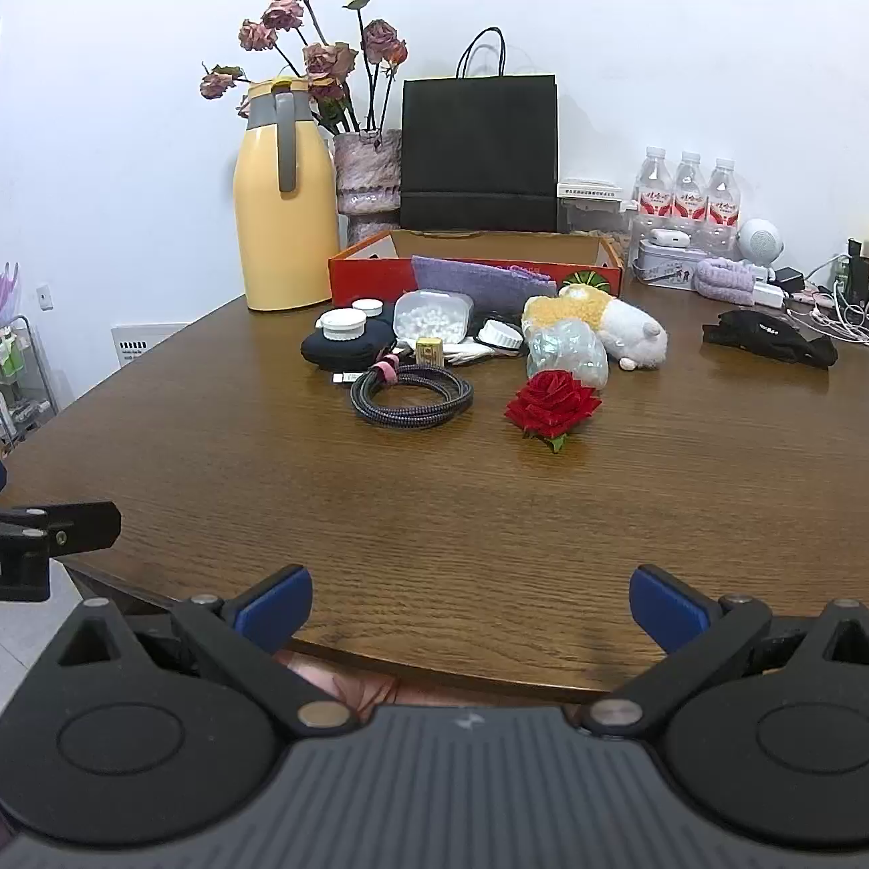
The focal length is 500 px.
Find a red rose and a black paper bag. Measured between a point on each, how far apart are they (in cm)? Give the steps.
Red rose: at (553, 402), depth: about 32.4 cm
Black paper bag: at (479, 152), depth: about 67.7 cm
Difference in the image plane: about 43.3 cm
Depth difference = 67.7 - 32.4 = 35.3 cm
Distance = sqrt(difference in the image plane^2 + depth difference^2) = sqrt(43.3^2 + 35.3^2) = 55.9 cm
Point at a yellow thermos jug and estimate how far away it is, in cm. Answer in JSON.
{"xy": [282, 182], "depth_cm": 49.6}
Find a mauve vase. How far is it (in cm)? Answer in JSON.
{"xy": [367, 158], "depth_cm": 70.0}
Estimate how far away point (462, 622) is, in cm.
21.1
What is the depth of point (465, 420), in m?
0.358
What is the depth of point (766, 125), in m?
0.614
